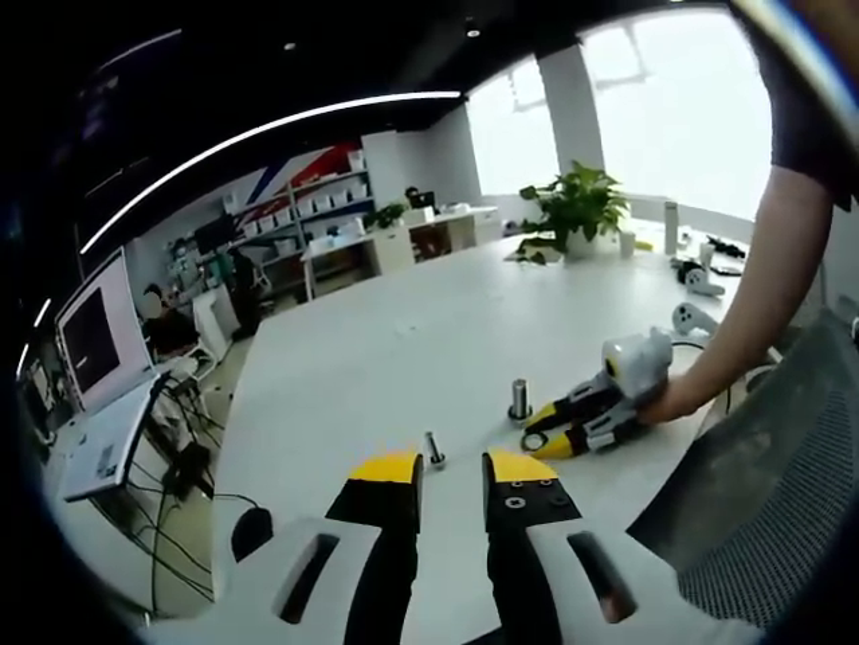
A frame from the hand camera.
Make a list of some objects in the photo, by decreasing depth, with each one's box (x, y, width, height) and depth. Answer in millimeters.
1. green potted plant: [364, 202, 43, 28], 3123 mm
2. white cylindrical bottle: [619, 231, 17, 28], 886 mm
3. white cylindrical bottle: [664, 200, 15, 57], 814 mm
4. green potted plant: [518, 161, 110, 98], 807 mm
5. metal bolt: [507, 379, 26, 44], 349 mm
6. metal bolt: [425, 431, 21, 38], 315 mm

